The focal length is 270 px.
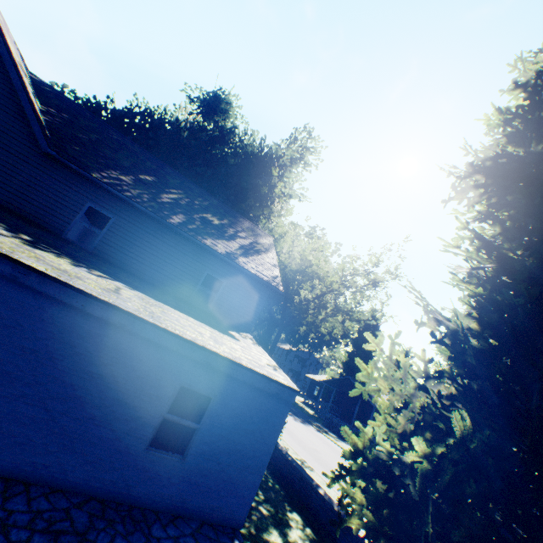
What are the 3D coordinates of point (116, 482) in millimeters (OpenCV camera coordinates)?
(-3197, 4353, 5605)

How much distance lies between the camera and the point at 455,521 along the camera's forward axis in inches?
178

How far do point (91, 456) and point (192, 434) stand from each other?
2076 mm

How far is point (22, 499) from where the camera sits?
15.2 ft

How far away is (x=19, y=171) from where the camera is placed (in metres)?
9.30

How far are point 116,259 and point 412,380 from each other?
1035 centimetres

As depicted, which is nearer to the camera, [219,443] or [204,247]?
[219,443]

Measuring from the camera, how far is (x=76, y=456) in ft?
17.6

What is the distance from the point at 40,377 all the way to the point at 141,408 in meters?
1.99

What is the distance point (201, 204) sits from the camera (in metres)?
15.1

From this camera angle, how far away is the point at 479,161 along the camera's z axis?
708cm

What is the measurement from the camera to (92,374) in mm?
5582

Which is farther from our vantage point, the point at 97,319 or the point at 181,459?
the point at 181,459

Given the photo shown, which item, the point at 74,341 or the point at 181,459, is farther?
the point at 181,459

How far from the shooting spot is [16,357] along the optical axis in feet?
16.7

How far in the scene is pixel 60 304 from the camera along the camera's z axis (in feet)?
17.9

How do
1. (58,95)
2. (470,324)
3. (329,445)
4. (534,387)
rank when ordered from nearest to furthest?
(534,387), (470,324), (58,95), (329,445)

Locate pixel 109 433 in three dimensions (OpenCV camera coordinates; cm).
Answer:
(-335, 335, 562)

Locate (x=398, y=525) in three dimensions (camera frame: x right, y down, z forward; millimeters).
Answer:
(2007, 4022, 4297)

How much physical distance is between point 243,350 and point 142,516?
4186 millimetres

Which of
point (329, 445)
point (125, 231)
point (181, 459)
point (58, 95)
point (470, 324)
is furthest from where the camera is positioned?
point (329, 445)

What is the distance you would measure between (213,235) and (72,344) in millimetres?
8084

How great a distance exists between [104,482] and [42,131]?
10.8 metres
